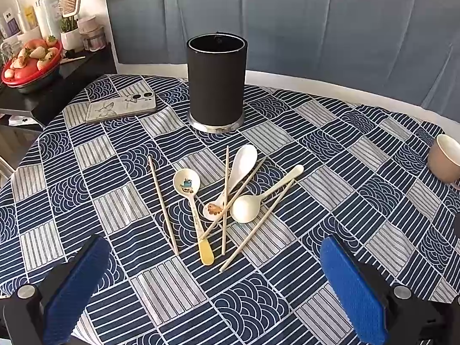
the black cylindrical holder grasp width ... 10 cm
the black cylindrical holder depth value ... 39 cm
